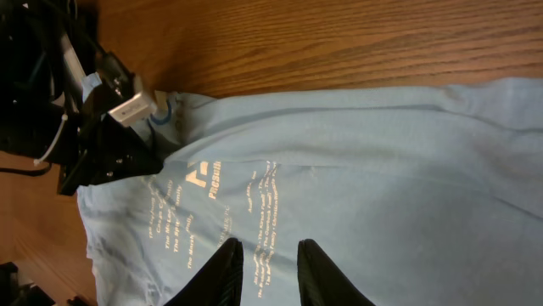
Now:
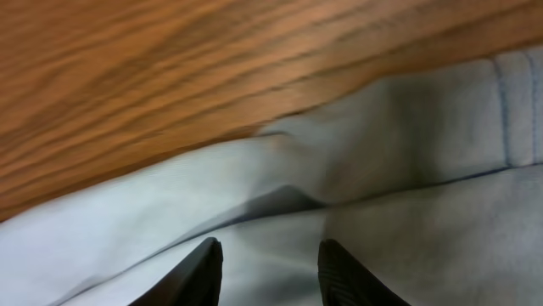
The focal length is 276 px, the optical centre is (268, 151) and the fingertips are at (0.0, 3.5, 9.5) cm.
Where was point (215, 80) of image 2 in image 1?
[401, 64]
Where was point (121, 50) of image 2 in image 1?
[357, 41]
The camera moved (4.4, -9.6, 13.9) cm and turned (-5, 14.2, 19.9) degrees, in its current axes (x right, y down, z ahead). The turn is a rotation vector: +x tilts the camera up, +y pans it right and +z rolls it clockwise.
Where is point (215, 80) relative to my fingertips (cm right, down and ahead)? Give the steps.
In image 1: (401, 64)
Lens distortion: small
With the camera's turn undone = (401, 64) rotated by (5, -14.2, -19.9) degrees = (290, 16)
Parallax in x = 290 - 215 = 75 px
Pixels from centre = 290 - 268 = 22 px
Depth = (focal length * move right - pixels from centre * move ahead) / parallax = (276 * 4.4 - 22 * 13.9) / 75 = (1214.4 - 305.8) / 75 = 908.6 / 75 = 12.1 cm
Right of the camera = (x - centre x) * depth / focal length = (215 - 268) * 12.1 / 276 = -2.3 cm
Down from the camera = (y - centre y) * depth / focal length = (80 - 151) * 12.1 / 276 = -3.1 cm
Offset = (right, down, depth) - fingertips = (-2.3, -3.1, 12.1) - (0.0, 3.5, 9.5) = (-2.3, -6.6, 2.6) cm
Would the fingertips close on that exact spot? no
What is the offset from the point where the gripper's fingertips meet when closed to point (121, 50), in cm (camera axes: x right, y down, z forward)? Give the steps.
In image 1: (357, 41)
Lens distortion: small
With the camera's turn undone = (357, 41) rotated by (5, -14.2, -19.9) degrees = (243, 4)
Parallax in x = 243 - 121 = 122 px
Pixels from centre = 243 - 268 = -25 px
Depth = (focal length * move right - pixels from centre * move ahead) / parallax = (276 * 4.4 - (-25) * 13.9) / 122 = (1214.4 - (-347.5)) / 122 = 1561.9 / 122 = 12.8 cm
Right of the camera = (x - centre x) * depth / focal length = (121 - 268) * 12.8 / 276 = -6.8 cm
Down from the camera = (y - centre y) * depth / focal length = (50 - 151) * 12.8 / 276 = -4.7 cm
Offset = (right, down, depth) - fingertips = (-6.8, -4.7, 12.8) - (0.0, 3.5, 9.5) = (-6.8, -8.2, 3.3) cm
Would the fingertips close on that exact spot? no
